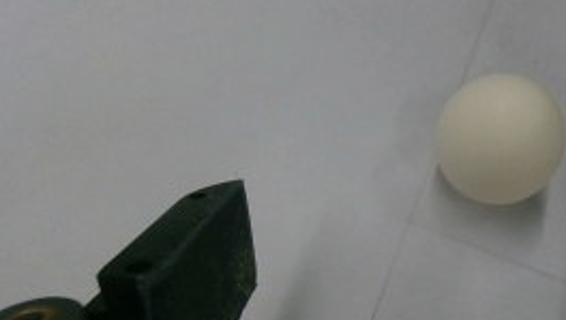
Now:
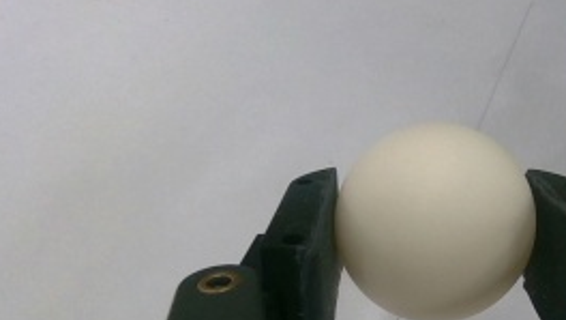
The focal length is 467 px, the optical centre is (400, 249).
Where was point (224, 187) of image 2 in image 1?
[100, 183]
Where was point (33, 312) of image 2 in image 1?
out of view
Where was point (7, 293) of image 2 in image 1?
out of view
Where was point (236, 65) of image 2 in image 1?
[127, 9]
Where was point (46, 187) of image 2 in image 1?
out of view
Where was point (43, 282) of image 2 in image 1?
out of view
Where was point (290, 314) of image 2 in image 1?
on the gripper
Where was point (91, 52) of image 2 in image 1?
out of view
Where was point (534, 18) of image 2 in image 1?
out of view
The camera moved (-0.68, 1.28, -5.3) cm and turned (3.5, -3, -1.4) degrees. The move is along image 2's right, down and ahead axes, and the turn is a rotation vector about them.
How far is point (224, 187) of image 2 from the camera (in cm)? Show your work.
In image 1: (100, 183)
Lens distortion: small
Without the rotation = (100, 183) rotated by (-3.5, 3, 1.4) degrees = (137, 207)
Shift in x = 137 − 224 = -87 px
Pixels from centre = 137 − 400 = -263 px
Depth = (focal length × move right − pixels from centre × move ahead) ÷ shift = (467 × (-0.68) − (-263) × (-5.3)) ÷ (-87) = (-317.56 − 1393.9) ÷ (-87) = -1711.46 ÷ (-87) = 19.7 cm
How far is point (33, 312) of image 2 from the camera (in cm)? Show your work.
In image 1: out of view, so can't triangulate
Estimated depth ≈ 15.8 cm
